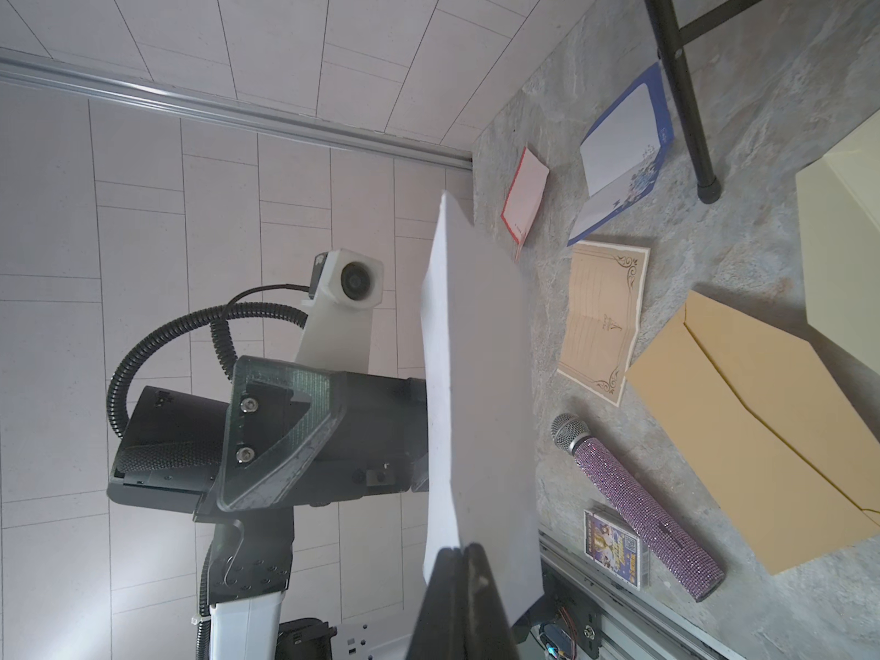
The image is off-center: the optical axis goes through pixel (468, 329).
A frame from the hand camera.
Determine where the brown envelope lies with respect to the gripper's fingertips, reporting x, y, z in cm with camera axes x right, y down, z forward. (26.5, -1.6, 25.6)
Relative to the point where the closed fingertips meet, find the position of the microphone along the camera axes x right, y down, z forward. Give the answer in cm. (23.4, 15.2, 26.6)
